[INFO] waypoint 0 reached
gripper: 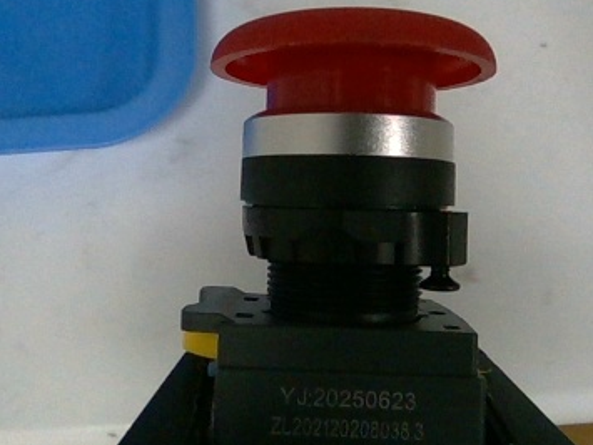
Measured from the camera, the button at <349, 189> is 3.1 in away.
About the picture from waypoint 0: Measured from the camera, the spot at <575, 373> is 9.4 in away.
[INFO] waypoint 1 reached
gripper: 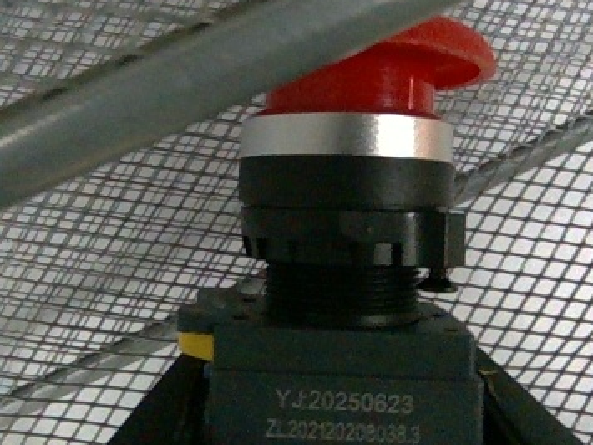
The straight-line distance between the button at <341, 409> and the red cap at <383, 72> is 1.5 in.
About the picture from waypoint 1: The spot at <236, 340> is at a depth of 3.0 in.
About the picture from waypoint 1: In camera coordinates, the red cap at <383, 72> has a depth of 3.1 in.
